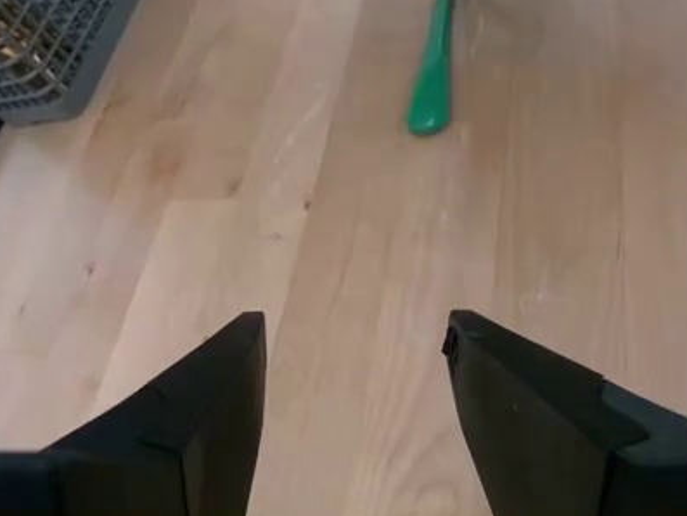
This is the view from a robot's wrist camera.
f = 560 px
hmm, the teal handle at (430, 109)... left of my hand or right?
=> Should be right.
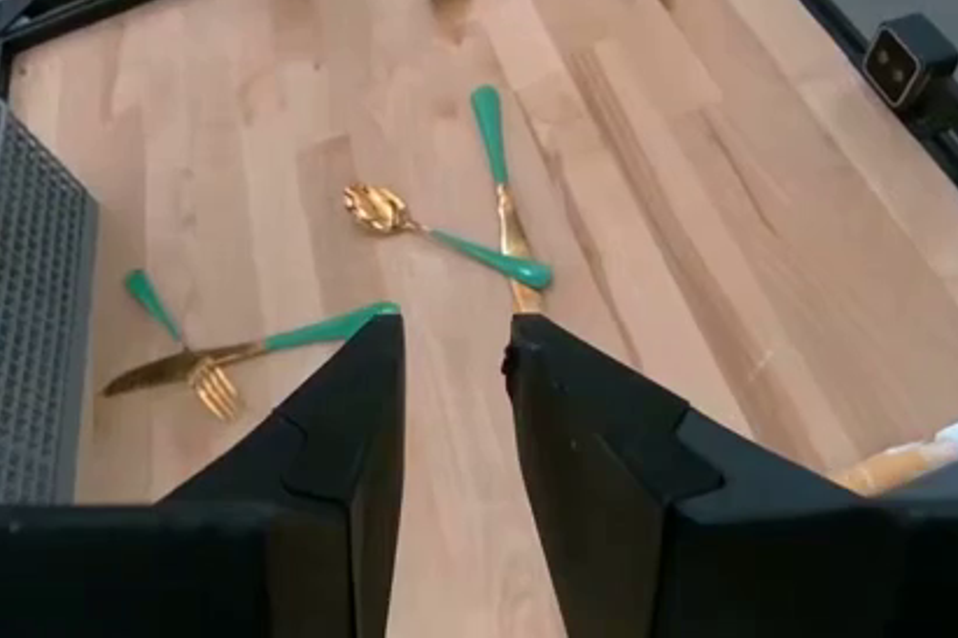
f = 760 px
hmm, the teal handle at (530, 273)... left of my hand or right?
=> Should be right.
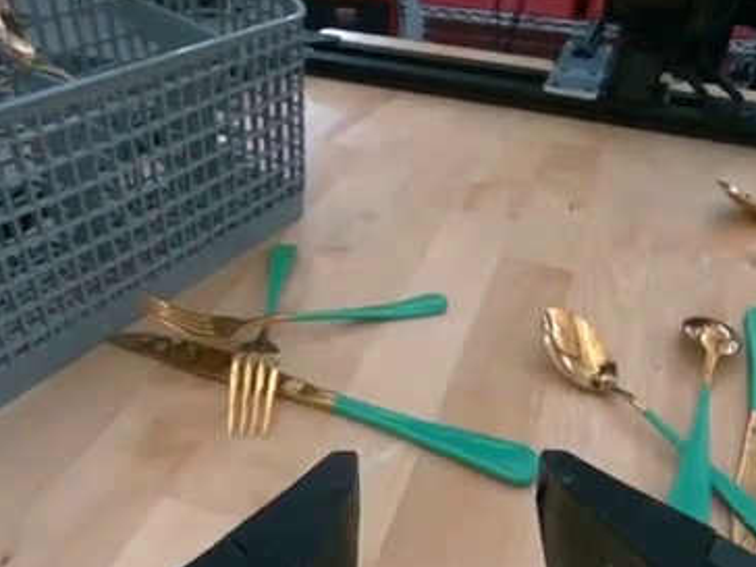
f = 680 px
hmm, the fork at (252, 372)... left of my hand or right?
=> Should be left.
